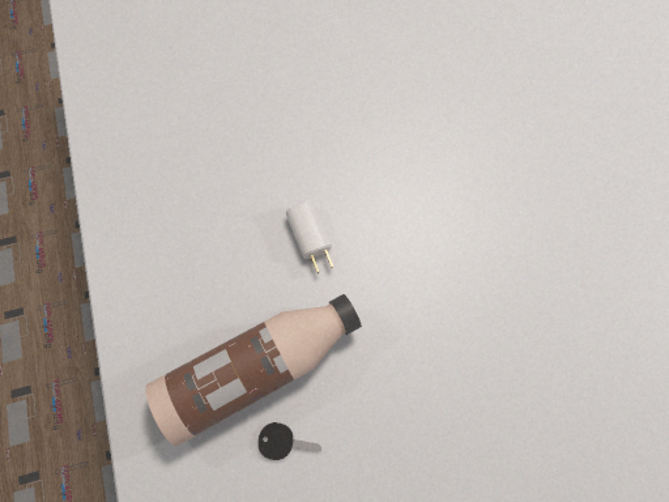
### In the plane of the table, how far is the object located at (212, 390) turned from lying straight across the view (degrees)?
Approx. 29°

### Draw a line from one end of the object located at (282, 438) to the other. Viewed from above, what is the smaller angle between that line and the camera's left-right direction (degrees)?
Approx. 11°

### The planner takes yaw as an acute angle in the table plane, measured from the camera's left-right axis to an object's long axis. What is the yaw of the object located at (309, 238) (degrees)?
Approx. 68°

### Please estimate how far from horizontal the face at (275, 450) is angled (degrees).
Approx. 0°

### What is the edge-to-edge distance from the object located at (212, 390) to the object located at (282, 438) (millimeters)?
Approx. 23 mm

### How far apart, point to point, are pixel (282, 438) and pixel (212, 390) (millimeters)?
Approx. 75 mm

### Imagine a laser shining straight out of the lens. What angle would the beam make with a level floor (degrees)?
Approx. 72°

